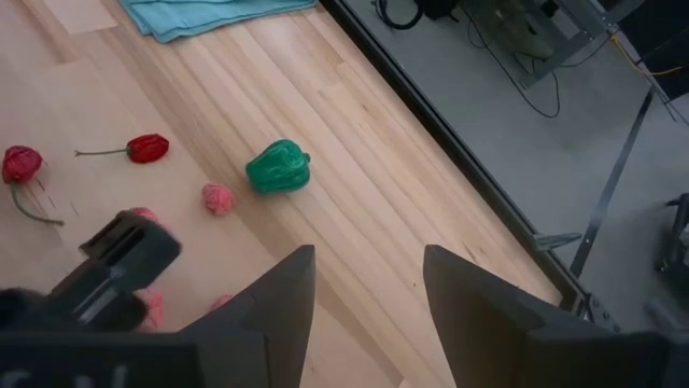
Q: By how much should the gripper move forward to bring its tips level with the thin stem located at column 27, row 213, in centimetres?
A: 12.3 cm.
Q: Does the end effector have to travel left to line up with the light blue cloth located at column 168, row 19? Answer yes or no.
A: Yes.
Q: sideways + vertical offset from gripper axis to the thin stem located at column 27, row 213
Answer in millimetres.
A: Left: 229 mm, then down: 40 mm.
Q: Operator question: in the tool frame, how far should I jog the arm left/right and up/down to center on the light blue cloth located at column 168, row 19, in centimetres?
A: Left: 18.4 cm, then up: 9.8 cm.
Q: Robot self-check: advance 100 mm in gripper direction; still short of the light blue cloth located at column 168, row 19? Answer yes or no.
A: Yes.
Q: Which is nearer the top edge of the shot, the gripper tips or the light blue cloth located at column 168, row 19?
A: The light blue cloth located at column 168, row 19.
